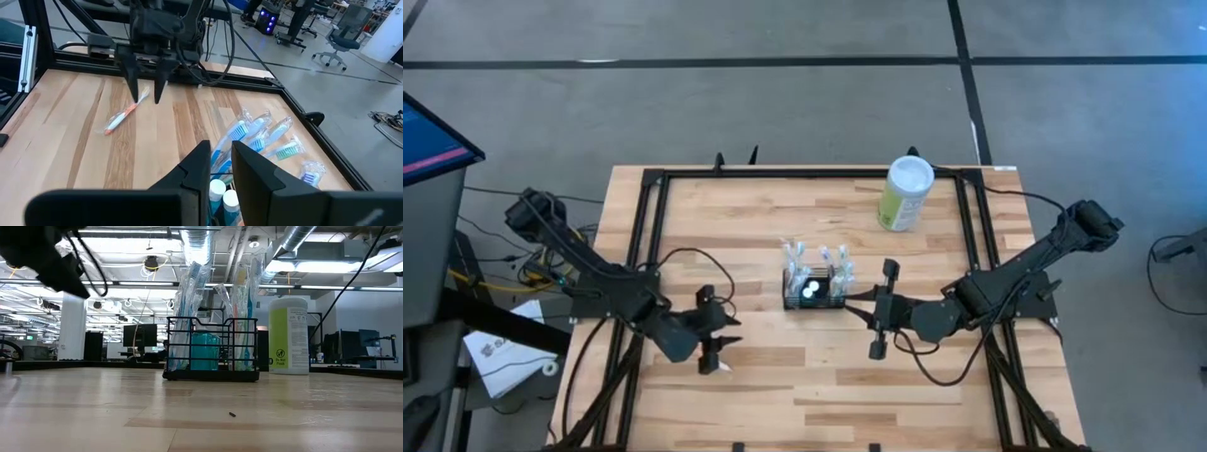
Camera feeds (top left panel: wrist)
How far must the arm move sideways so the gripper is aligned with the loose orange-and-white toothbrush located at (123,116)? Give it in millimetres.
left by 186 millimetres
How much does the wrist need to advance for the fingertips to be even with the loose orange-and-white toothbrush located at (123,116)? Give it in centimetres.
approximately 32.8 centimetres
